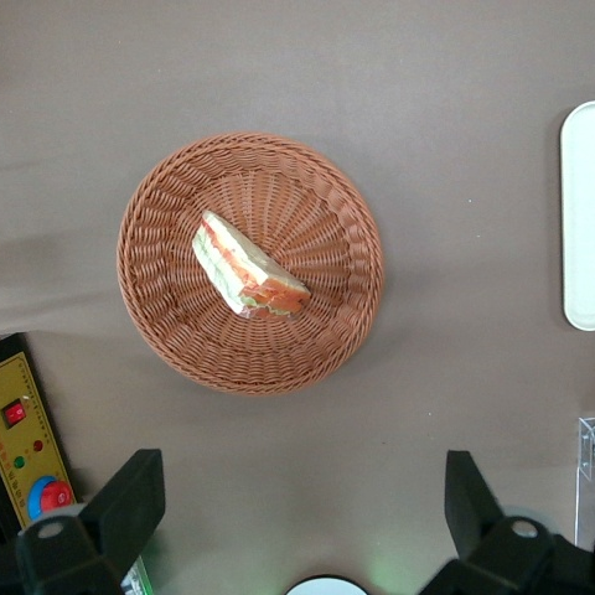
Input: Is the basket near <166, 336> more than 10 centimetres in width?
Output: Yes.
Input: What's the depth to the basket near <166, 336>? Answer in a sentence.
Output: Measured from the camera, the basket near <166, 336> is 56.0 centimetres away.
